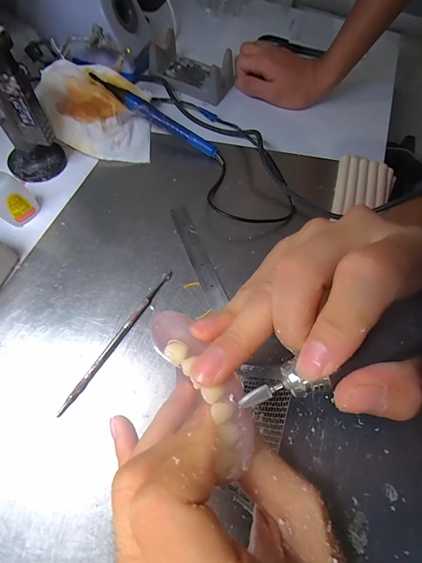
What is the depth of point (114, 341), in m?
0.24
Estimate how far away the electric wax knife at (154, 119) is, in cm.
34.1
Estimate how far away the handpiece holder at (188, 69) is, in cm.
39.1
